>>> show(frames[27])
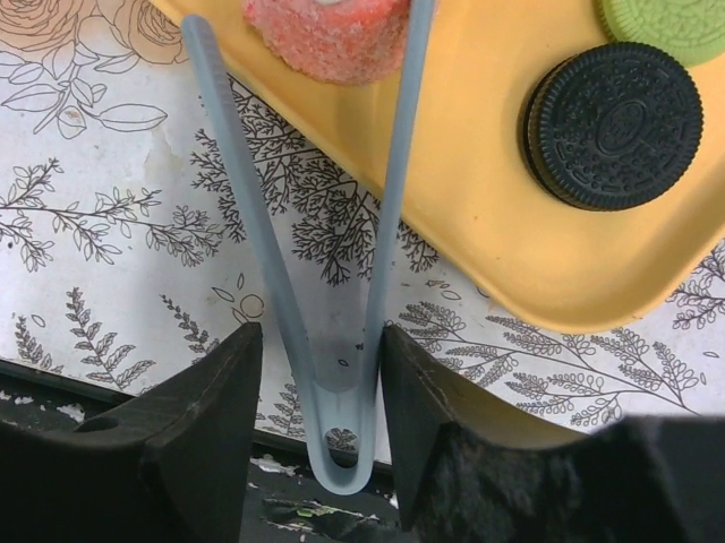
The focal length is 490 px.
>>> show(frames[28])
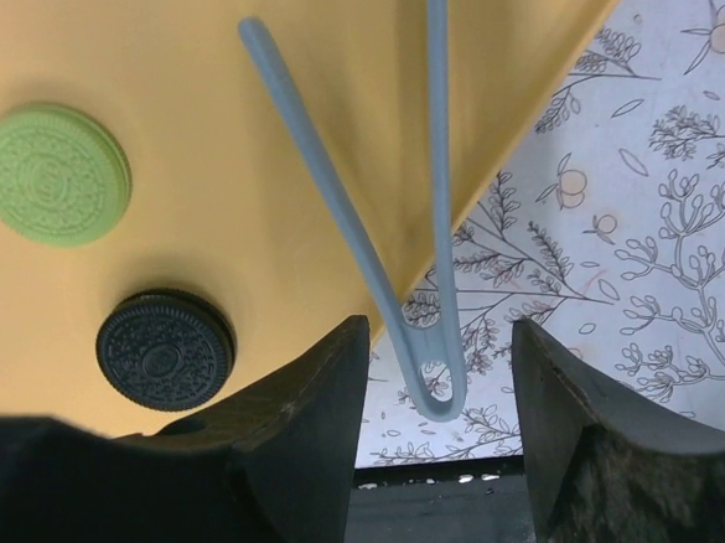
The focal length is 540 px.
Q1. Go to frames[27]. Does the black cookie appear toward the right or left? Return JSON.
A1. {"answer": "right"}

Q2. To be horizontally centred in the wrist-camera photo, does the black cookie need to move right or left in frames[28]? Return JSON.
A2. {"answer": "right"}

